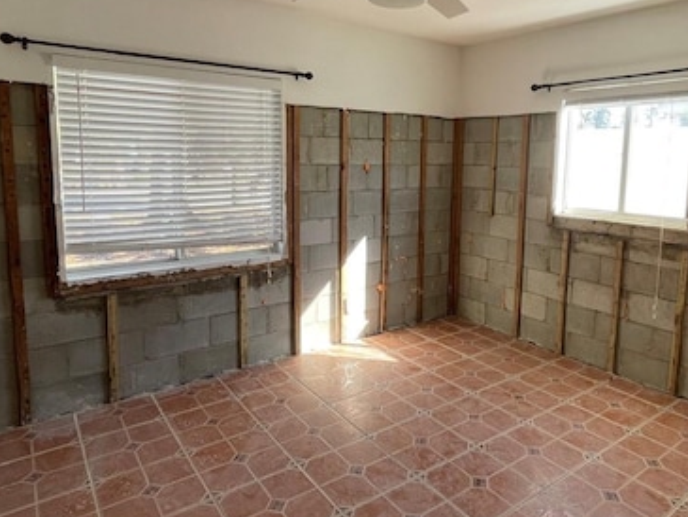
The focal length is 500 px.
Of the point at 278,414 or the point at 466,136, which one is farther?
the point at 466,136

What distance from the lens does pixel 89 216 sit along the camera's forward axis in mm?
3129

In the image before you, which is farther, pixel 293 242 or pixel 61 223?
pixel 293 242

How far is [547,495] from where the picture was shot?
2429mm

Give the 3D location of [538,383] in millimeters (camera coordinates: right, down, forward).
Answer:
(1401, 879, 3551)

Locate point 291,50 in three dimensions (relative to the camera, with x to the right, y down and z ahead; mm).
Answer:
(-374, -1541, 3586)

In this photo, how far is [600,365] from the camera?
3.76 meters

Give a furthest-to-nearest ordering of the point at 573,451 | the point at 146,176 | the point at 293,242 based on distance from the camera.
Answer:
the point at 293,242 > the point at 146,176 > the point at 573,451

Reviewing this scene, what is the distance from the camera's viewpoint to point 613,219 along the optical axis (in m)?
3.53

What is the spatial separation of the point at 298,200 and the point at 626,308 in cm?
256

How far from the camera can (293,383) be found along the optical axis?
11.9 feet

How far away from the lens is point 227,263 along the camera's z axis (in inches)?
144

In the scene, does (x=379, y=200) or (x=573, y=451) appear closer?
(x=573, y=451)

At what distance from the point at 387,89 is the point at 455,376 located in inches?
93.5

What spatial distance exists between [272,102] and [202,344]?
1783 millimetres

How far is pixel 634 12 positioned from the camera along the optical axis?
10.4 feet

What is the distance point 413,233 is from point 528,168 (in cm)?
118

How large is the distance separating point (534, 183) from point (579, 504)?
2479mm

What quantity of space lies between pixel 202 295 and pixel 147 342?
44cm

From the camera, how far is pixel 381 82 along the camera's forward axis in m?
4.07

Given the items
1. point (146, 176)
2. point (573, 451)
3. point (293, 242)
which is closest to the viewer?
point (573, 451)

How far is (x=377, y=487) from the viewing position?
8.26 ft

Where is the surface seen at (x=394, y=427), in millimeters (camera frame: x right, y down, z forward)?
(319, 981, 3047)
